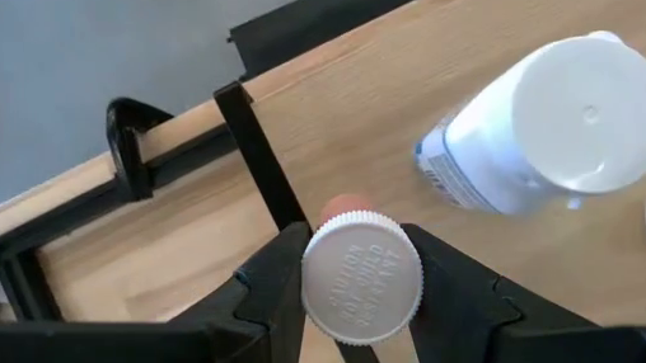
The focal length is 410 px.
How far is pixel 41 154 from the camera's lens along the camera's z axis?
121.3 centimetres

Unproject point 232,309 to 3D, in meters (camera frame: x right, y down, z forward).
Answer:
(-0.014, 0.019, 0.062)

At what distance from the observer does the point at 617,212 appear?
0.179m

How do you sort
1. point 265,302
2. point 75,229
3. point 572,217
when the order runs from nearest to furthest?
point 265,302 → point 572,217 → point 75,229

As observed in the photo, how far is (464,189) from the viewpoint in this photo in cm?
13.9

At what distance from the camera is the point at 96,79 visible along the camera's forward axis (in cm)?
120.9

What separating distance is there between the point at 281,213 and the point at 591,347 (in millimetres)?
118

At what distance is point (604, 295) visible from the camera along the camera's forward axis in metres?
0.179

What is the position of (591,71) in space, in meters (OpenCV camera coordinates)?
(0.065, -0.027, 0.098)

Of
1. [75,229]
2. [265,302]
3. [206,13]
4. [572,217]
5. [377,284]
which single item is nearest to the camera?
[265,302]

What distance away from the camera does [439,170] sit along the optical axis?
0.498ft

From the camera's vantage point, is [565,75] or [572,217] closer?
[565,75]

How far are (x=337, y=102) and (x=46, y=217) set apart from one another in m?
0.272

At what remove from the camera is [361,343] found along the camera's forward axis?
0.292 feet

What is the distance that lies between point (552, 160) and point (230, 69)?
1182 millimetres

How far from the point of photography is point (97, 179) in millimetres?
324

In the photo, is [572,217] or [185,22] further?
[185,22]

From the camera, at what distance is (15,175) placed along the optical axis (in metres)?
1.215

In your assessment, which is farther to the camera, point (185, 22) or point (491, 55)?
point (185, 22)

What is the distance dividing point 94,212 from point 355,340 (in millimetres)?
304

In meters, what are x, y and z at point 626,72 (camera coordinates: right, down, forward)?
(0.073, -0.026, 0.098)

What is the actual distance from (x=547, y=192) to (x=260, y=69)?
2.118 ft

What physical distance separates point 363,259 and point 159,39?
50.89 inches
